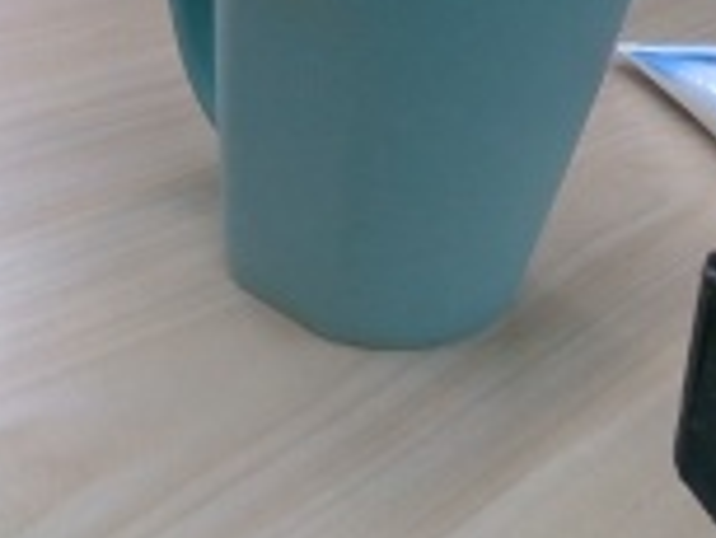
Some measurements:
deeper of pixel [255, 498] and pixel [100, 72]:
pixel [100, 72]
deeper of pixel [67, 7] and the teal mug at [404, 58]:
pixel [67, 7]
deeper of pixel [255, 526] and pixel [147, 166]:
pixel [147, 166]
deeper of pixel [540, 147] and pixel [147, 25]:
pixel [147, 25]
